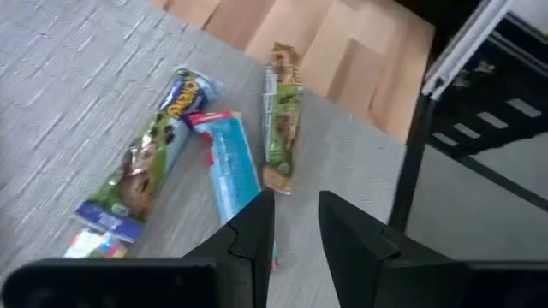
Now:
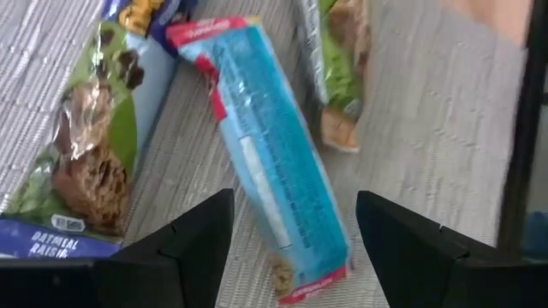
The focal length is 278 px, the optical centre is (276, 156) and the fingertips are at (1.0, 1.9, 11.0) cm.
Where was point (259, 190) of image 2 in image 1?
[225, 206]
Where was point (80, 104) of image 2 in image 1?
[140, 148]
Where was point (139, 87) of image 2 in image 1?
[171, 144]
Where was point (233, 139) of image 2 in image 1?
[215, 176]
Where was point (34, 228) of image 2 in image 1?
[102, 210]
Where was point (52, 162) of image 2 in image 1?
[120, 176]
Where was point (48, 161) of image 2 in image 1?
[118, 175]
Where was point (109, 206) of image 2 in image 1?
[144, 203]
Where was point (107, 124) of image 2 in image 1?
[152, 160]
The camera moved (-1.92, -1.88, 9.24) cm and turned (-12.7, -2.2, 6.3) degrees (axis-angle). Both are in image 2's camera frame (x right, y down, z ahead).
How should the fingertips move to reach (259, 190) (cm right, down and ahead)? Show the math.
Same point in image 1: (225, 206)
Lens distortion: small
Without the rotation = (225, 206) rotated by (12.7, 2.2, -6.3) degrees = (239, 148)
Parallax in y = 148 - 190 = -42 px
Pixels from centre = 148 - 156 = -8 px
Depth = (focal length * move down - pixels from centre * move ahead) / parallax = (278 * (-1.88) - (-8) * 9.24) / (-42) = (-522.64 - (-73.92)) / (-42) = -448.72 / (-42) = 10.7 cm
Right of the camera = (x - centre x) * depth / focal length = (259 - 276) * 10.7 / 278 = -0.7 cm
Down from the camera = (y - centre y) * depth / focal length = (190 - 156) * 10.7 / 278 = 1.3 cm
From the fingertips = (right, down, depth) - fingertips = (-0.7, 1.3, 10.7) - (1.0, 1.9, 11.0) = (-1.7, -0.6, -0.3) cm
Between the fingers? yes
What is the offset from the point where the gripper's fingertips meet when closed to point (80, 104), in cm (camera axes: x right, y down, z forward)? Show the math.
Same point in image 1: (140, 148)
Lens distortion: small
Without the rotation = (140, 148) rotated by (12.7, 2.2, -6.3) degrees = (146, 101)
Parallax in x = 146 - 80 = 66 px
Pixels from centre = 146 - 276 = -130 px
Depth = (focal length * move right - pixels from centre * move ahead) / parallax = (278 * (-1.92) - (-130) * 9.24) / 66 = (-533.76 - (-1201.2)) / 66 = 667.44 / 66 = 10.1 cm
Right of the camera = (x - centre x) * depth / focal length = (80 - 276) * 10.1 / 278 = -7.1 cm
Down from the camera = (y - centre y) * depth / focal length = (104 - 156) * 10.1 / 278 = -1.9 cm
From the fingertips = (right, down, depth) - fingertips = (-7.1, -1.9, 10.1) - (1.0, 1.9, 11.0) = (-8.1, -3.8, -0.9) cm
Between the fingers? no
